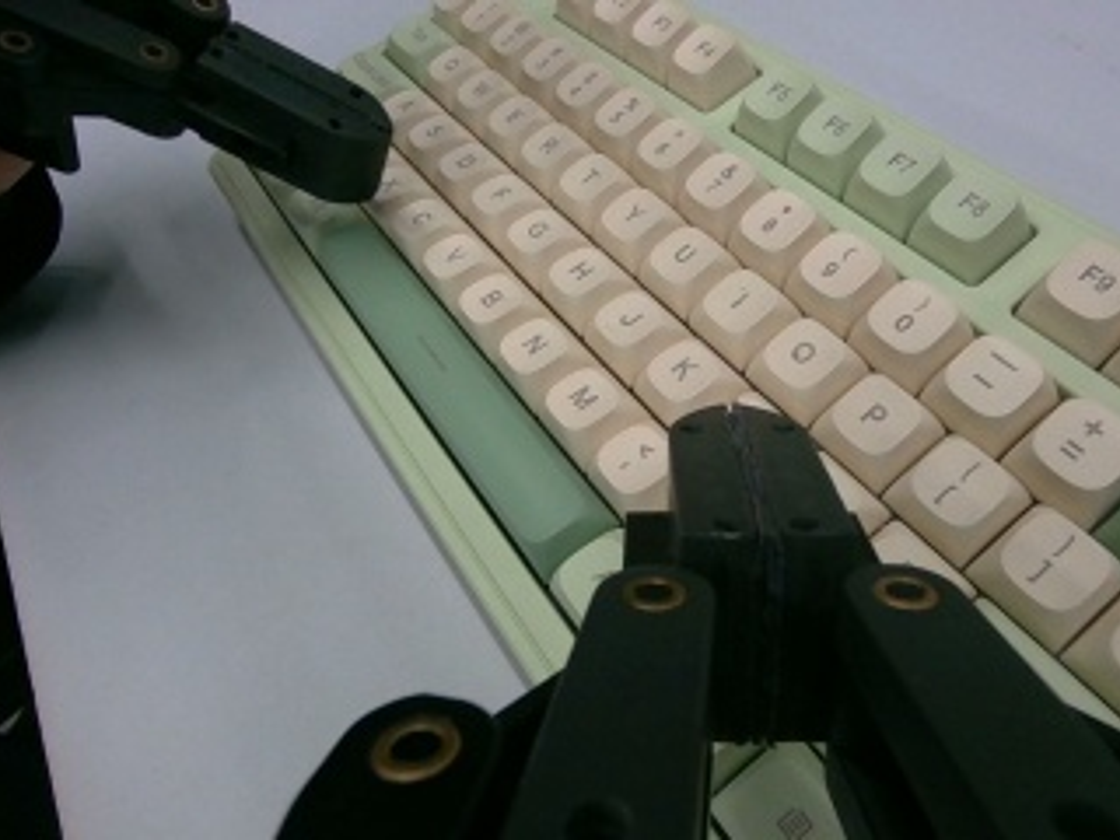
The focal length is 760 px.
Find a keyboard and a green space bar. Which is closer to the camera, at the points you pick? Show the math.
Keyboard: at (666, 236), depth ≈ 17.2 cm
Green space bar: at (547, 509), depth ≈ 14.4 cm
Depths: 14.4 < 17.2
Closer: green space bar
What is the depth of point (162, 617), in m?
0.178
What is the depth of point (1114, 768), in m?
0.048
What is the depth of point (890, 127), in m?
0.170
